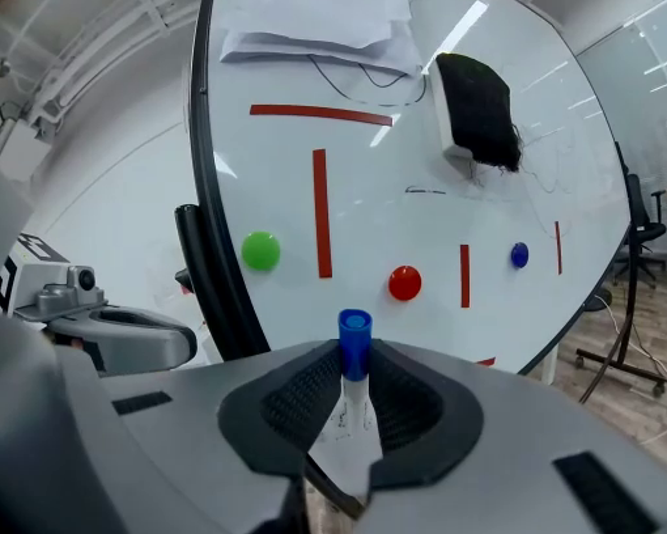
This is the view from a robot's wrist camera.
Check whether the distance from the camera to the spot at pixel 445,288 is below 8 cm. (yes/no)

No.

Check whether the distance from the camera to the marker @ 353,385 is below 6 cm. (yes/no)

No.

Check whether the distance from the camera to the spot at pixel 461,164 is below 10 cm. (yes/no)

No.

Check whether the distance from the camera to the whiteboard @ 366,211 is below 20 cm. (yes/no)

Yes.

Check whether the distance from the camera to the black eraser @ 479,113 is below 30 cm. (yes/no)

Yes.

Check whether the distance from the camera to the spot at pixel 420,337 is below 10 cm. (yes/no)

No.

